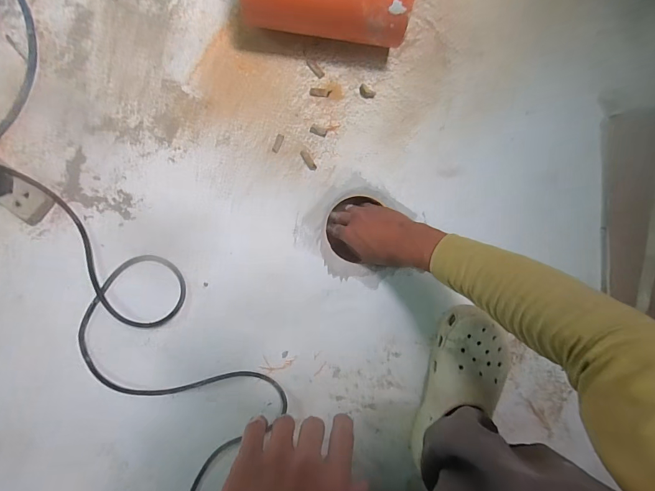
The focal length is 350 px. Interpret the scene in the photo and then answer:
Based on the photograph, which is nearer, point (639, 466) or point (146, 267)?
point (639, 466)

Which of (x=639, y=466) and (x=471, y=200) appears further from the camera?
(x=471, y=200)

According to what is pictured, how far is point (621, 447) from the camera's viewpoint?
8.62 inches

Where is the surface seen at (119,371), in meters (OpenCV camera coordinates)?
(-0.295, 0.179, 0.496)

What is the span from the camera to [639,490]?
193mm

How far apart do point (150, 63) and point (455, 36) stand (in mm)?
449

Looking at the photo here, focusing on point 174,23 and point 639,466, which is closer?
point 639,466

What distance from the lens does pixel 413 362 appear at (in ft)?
1.747

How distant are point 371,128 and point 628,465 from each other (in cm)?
45.2

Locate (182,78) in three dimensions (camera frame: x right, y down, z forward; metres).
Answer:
(-0.207, -0.238, 0.499)

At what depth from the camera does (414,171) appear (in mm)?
524

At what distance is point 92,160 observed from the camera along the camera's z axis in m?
0.493

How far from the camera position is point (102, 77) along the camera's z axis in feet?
1.612

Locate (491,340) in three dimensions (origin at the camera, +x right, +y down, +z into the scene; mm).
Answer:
(234, 137, 499)

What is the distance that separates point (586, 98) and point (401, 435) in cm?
58.9

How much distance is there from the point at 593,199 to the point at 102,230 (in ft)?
2.422

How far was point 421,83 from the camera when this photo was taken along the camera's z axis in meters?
0.526

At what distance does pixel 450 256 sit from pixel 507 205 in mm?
223

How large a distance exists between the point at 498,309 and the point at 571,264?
295mm

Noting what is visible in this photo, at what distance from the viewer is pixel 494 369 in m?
0.505

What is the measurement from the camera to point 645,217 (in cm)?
57.1
